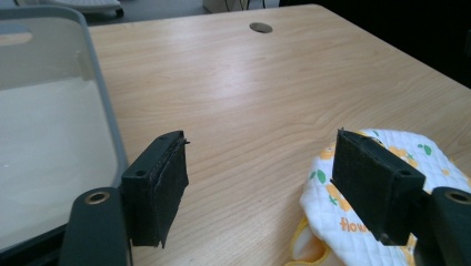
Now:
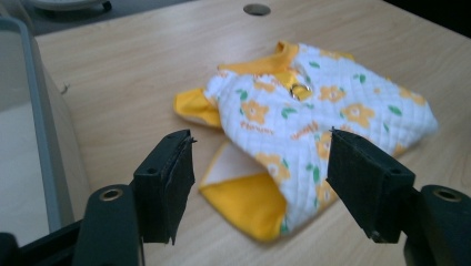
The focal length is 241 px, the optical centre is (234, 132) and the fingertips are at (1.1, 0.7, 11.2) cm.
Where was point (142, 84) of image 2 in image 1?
[160, 75]
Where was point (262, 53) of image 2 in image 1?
[262, 62]
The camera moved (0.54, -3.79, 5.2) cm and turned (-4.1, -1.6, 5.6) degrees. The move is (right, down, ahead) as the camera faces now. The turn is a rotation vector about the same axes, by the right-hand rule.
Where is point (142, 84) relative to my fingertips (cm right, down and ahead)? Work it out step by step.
Same point in image 1: (160, 75)
Lens distortion: small
With the camera's turn undone = (160, 75) rotated by (4.1, 1.6, -5.6) degrees = (160, 64)
Parallax in y = 64 - 84 = -20 px
Pixels from centre = 64 - 132 = -68 px
Depth = (focal length * move down - pixels from centre * move ahead) / parallax = (241 * (-3.79) - (-68) * 5.2) / (-20) = (-913.39 - (-353.6)) / (-20) = -559.79 / (-20) = 28.0 cm
Right of the camera = (x - centre x) * depth / focal length = (142 - 234) * 28.0 / 241 = -10.7 cm
Down from the camera = (y - centre y) * depth / focal length = (84 - 132) * 28.0 / 241 = -5.6 cm
Offset = (right, down, depth) - fingertips = (-10.7, -5.6, 28.0) - (1.1, 0.7, 11.2) = (-11.8, -6.3, 16.8) cm
Between the fingers? no
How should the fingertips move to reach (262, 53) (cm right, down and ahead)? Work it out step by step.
Same point in image 1: (262, 62)
Lens distortion: small
With the camera's turn undone = (262, 62) rotated by (4.1, 1.6, -5.6) degrees = (262, 40)
Parallax in y = 40 - 53 = -13 px
Pixels from centre = 40 - 132 = -92 px
Depth = (focal length * move down - pixels from centre * move ahead) / parallax = (241 * (-3.79) - (-92) * 5.2) / (-13) = (-913.39 - (-478.4)) / (-13) = -434.99 / (-13) = 33.5 cm
Right of the camera = (x - centre x) * depth / focal length = (262 - 234) * 33.5 / 241 = 3.9 cm
Down from the camera = (y - centre y) * depth / focal length = (53 - 132) * 33.5 / 241 = -11.0 cm
Offset = (right, down, depth) - fingertips = (3.9, -11.0, 33.5) - (1.1, 0.7, 11.2) = (2.8, -11.7, 22.3) cm
Between the fingers? no
